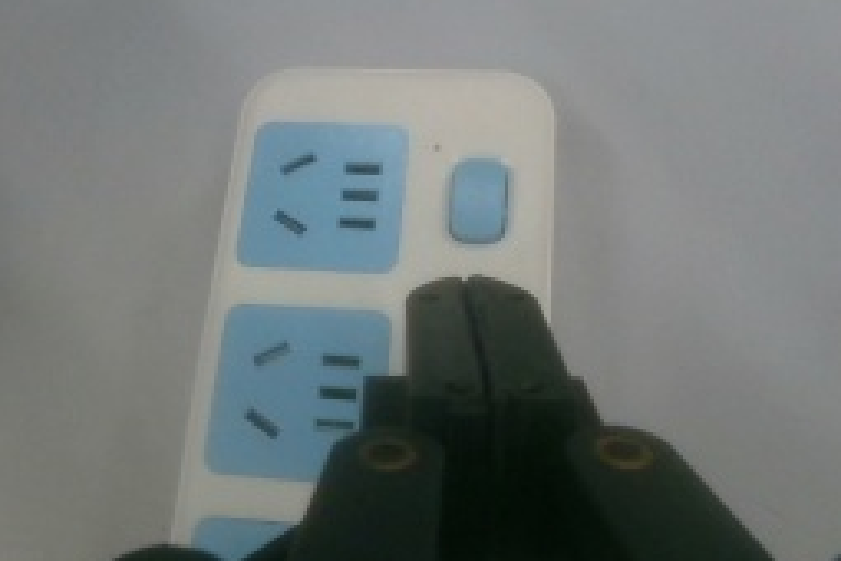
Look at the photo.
After a quarter turn clockwise, is the strip below or above the end switch?

above

If someone at the camera is told to take the rightmost of the two, which do they pick, the strip or the end switch?

the end switch

